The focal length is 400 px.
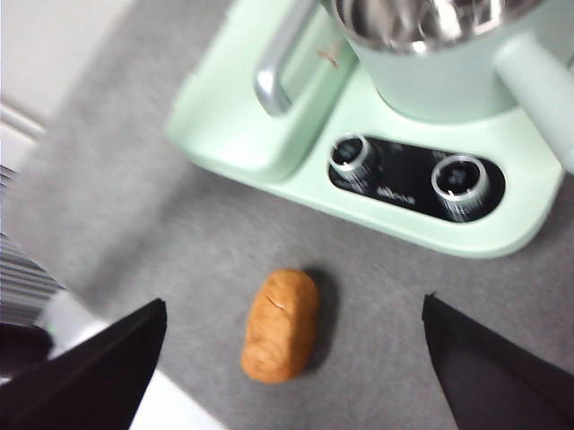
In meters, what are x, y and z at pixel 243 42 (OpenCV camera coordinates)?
(-0.051, -0.171, 0.404)

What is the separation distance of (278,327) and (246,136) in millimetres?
162

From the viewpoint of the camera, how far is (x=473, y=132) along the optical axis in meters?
0.286

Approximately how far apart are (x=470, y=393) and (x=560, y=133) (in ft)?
0.516

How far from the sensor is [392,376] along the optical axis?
0.303 m

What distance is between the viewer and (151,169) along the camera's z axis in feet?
1.798

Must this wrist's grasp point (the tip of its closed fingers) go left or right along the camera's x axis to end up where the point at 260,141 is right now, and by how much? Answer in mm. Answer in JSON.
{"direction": "left", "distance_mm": 29}

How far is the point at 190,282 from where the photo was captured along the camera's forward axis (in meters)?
0.435

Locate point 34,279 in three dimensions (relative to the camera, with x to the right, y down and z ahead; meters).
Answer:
(-0.959, 0.245, 1.500)

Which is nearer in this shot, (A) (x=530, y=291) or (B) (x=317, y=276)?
(A) (x=530, y=291)

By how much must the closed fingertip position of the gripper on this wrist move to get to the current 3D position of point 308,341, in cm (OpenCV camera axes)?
(1.1, 7.5, 20.8)

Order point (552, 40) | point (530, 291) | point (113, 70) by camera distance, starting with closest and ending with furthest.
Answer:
point (552, 40), point (530, 291), point (113, 70)

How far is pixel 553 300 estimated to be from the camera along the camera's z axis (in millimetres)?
273

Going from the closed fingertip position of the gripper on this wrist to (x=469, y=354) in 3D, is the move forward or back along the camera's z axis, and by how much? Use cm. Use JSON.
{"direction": "back", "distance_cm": 2.9}

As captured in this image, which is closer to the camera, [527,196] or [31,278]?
[527,196]

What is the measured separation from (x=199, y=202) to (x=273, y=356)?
0.231 metres

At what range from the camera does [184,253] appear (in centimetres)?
45.7

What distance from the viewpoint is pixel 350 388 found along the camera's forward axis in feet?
1.031

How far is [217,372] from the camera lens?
377 millimetres

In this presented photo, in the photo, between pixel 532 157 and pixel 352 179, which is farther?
pixel 352 179

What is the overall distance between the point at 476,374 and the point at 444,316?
0.017m

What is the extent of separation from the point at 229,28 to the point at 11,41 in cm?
110.2

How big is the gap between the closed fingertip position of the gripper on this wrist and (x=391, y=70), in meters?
0.198

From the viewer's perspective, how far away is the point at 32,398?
72mm

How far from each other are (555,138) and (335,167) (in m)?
0.149

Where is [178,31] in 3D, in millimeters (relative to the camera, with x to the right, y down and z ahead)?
(-185, -293, 653)

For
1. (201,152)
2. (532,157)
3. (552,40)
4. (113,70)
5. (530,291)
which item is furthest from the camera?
(113,70)
